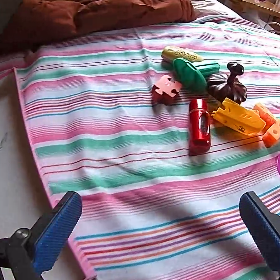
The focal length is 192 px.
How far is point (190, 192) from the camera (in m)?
0.187
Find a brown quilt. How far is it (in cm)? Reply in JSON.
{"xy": [112, 1], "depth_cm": 32.0}
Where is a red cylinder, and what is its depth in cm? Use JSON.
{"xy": [200, 126], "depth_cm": 21.4}
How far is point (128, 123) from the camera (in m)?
0.224
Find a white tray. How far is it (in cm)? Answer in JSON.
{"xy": [4, 155], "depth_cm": 17.3}
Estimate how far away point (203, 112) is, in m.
0.225
